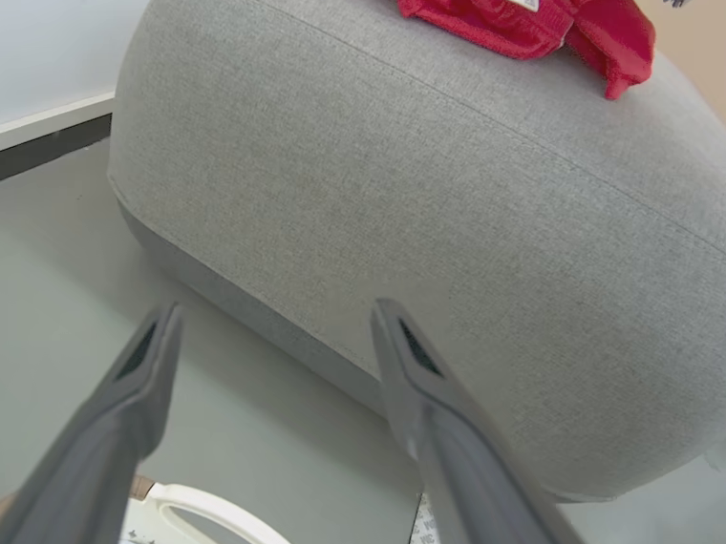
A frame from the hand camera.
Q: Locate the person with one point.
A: No person visible
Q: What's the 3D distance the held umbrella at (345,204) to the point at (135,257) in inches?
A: Not found
